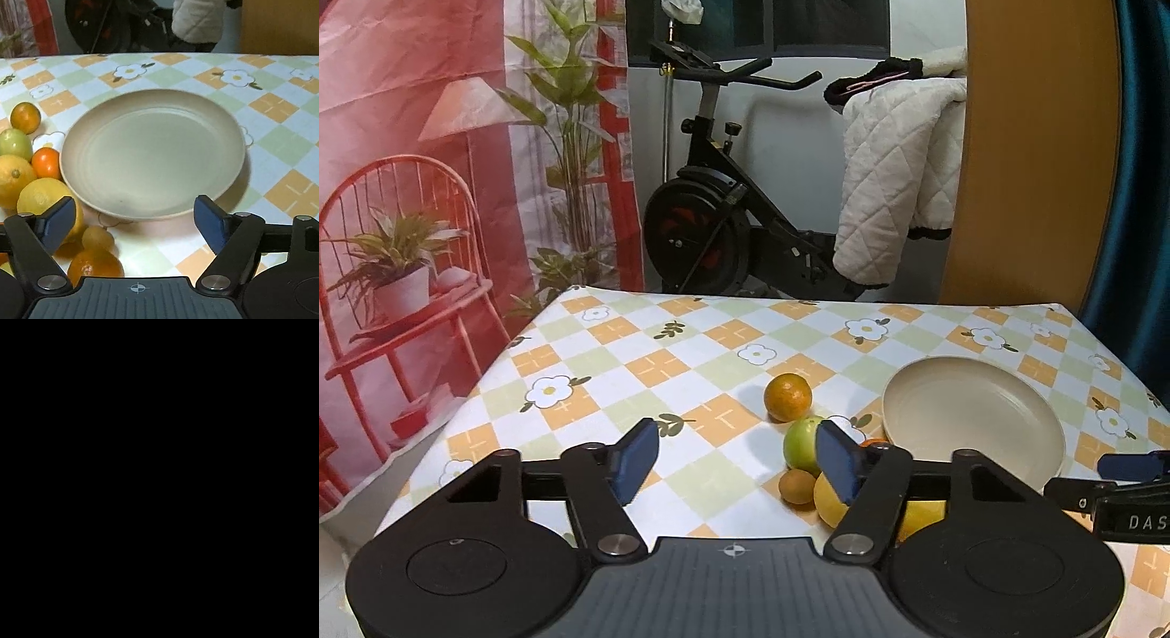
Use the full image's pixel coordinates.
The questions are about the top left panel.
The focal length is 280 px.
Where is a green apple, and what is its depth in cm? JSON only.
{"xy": [14, 142], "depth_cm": 29.8}
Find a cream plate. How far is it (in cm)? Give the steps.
Pixel: (153, 151)
Edges: (60, 162), (245, 148)
Size in the image = sqrt((245 - 60)^2 + (162 - 148)^2) = 186 px
True size ≈ 19.4 cm
Distance = focal length * true size / size in the image = 280 * 19.4 / 186 = 29.2 cm
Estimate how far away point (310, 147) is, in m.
0.288
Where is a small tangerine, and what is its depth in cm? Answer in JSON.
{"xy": [47, 163], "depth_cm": 28.3}
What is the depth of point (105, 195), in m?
0.275
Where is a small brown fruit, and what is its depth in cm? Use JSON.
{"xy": [98, 239], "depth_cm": 21.7}
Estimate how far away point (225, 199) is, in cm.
25.6
